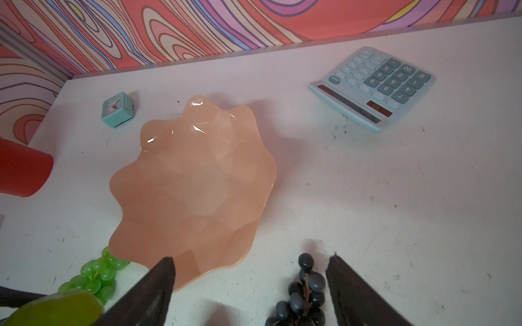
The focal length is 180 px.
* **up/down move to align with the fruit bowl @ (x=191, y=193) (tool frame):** 0.094 m down.
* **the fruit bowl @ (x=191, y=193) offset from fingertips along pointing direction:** 0.192 m.
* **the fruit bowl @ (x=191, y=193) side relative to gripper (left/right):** Left.
